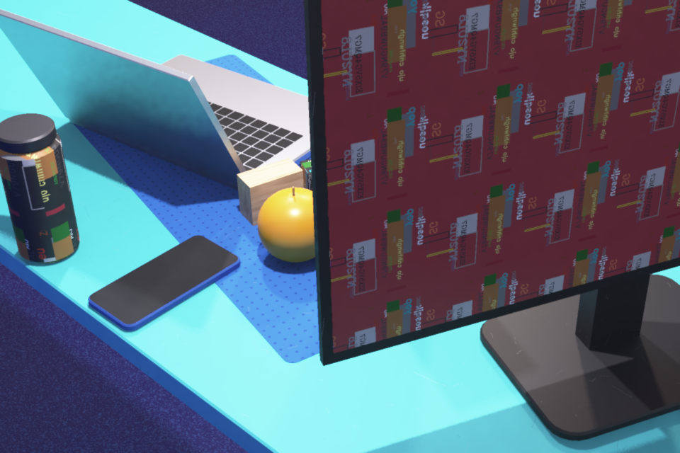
For this image, determine the depth of the phone at column 163, row 282. Measure in m. A rough figure will do. Answer in a sentence. The depth of the phone at column 163, row 282 is 1.12m.
how far away is the jar at column 37, row 188 from the camera in this shot
Measure in m. A rough figure will do. Answer in a sentence. The jar at column 37, row 188 appears at a camera distance of 1.11m.
What is the distance between the phone at column 163, row 282 and the block at column 265, row 185, measured point to point in m? A rough figure will do. Answer in a sentence. From the phone at column 163, row 282 to the block at column 265, row 185 it is 0.16m.
If you measured from the camera, would the surface at column 53, row 261 or the surface at column 114, row 404 be closer? Answer in a sentence. Of the surface at column 53, row 261 and the surface at column 114, row 404, the shallower in depth is the surface at column 53, row 261.
